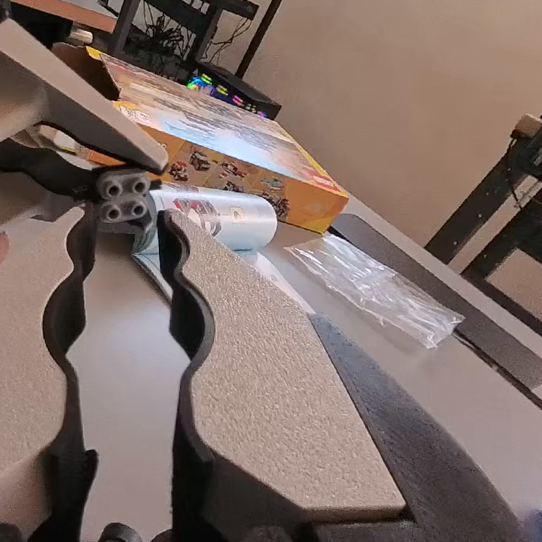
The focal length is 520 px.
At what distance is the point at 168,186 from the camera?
1.146 ft

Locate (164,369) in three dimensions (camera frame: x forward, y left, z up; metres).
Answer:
(0.266, 0.056, -0.051)

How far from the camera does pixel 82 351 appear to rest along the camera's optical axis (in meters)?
0.24

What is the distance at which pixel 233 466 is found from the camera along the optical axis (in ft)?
0.23

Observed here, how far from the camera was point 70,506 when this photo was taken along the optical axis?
0.583ft

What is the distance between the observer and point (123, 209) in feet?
0.50

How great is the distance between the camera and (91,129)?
144 mm

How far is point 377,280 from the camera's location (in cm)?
52.0

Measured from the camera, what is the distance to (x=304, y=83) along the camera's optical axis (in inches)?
124.53

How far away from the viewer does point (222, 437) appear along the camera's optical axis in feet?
0.24
